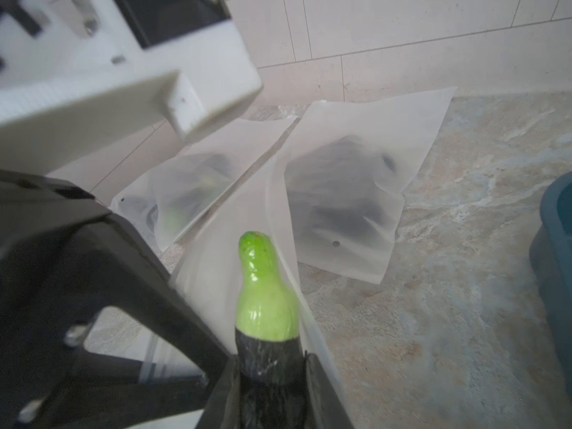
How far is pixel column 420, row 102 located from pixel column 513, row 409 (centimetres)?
37.2 centimetres.

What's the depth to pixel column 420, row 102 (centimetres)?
40.1 centimetres.

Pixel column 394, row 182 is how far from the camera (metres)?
0.339 metres.

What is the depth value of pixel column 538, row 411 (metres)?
0.175 metres.

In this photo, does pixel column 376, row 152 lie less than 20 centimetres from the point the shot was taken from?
No.

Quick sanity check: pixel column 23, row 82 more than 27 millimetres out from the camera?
Yes.

